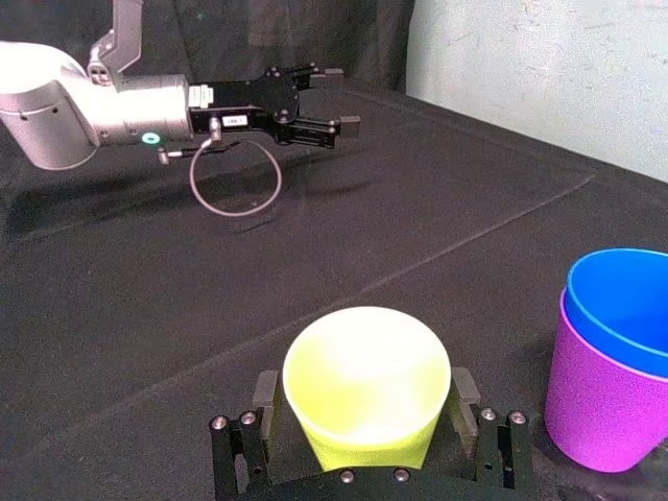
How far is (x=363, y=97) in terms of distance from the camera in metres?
0.710

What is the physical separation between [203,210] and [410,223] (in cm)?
21.7

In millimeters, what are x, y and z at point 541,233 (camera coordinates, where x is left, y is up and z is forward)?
(-175, 21, 354)

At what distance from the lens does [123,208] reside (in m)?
0.452

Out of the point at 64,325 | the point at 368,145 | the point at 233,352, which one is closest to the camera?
the point at 233,352

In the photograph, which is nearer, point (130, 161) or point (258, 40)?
point (130, 161)

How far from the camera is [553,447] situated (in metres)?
0.206

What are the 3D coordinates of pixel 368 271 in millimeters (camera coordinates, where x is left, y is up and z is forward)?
(-25, -12, 331)

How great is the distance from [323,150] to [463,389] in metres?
0.425

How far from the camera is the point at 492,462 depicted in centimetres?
14.1

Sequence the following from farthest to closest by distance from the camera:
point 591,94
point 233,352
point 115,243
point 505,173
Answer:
point 591,94 > point 505,173 > point 115,243 > point 233,352

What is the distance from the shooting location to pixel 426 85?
105.2 centimetres

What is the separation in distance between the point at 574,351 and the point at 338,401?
0.336 ft

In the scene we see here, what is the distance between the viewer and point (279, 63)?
0.780 meters

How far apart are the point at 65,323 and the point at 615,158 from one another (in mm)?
810

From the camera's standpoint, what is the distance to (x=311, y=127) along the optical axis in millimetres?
354

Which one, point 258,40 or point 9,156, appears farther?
point 258,40

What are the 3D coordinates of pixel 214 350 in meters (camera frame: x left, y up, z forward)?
(0.084, -0.063, 0.278)

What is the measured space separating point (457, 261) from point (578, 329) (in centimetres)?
17.4

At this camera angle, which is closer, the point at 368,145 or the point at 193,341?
the point at 193,341

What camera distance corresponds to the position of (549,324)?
0.894 ft

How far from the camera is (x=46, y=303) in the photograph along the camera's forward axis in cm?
33.0

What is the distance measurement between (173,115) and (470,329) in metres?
0.290
